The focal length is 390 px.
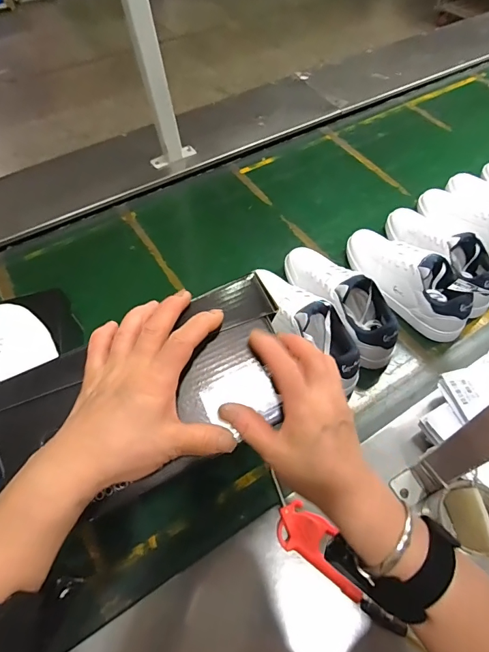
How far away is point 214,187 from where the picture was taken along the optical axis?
0.96 m

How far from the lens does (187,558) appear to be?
1.798 ft

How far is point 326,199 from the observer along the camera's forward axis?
92.7 centimetres

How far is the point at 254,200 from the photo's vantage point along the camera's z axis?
937 mm

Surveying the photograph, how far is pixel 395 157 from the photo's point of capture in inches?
39.33

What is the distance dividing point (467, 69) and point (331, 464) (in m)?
1.47

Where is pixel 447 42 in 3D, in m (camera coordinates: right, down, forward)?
(0.670, -0.938, 1.251)

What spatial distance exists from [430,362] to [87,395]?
601mm

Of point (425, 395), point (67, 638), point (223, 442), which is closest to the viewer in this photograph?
point (223, 442)

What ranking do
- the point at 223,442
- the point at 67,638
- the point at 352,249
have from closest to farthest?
the point at 223,442, the point at 67,638, the point at 352,249

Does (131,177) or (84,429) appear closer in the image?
(84,429)

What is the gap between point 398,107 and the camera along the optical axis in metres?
1.11

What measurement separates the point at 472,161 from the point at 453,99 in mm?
304

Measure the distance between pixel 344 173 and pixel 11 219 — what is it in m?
0.79

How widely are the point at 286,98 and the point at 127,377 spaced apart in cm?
110.4

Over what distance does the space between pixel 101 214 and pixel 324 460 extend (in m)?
0.84

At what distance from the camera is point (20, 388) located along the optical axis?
1.015 feet

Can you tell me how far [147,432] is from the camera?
258 mm

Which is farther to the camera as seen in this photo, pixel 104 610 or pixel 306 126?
pixel 306 126

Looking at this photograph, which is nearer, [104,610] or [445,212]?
[104,610]

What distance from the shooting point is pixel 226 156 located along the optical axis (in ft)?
3.34

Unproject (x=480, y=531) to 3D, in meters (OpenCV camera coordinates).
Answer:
(0.281, 0.245, 0.463)

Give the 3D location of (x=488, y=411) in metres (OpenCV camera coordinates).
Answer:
(0.227, 0.080, 0.358)
